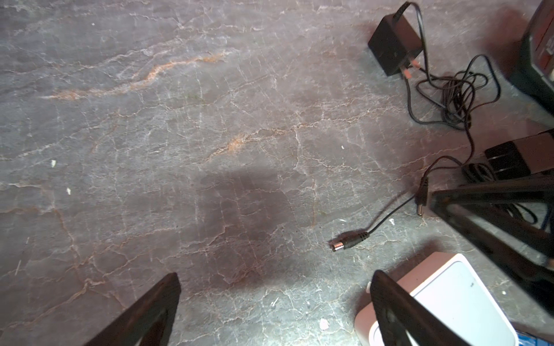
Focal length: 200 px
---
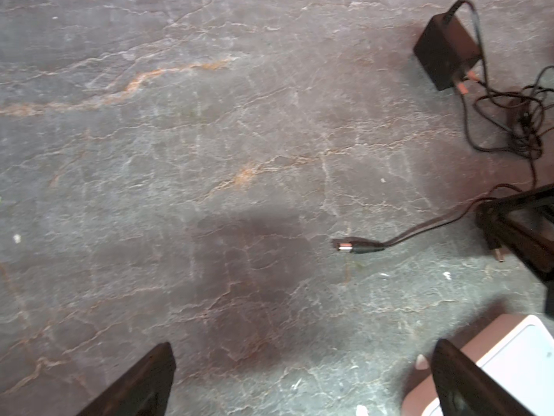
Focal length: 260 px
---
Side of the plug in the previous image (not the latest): right.
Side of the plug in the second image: right.
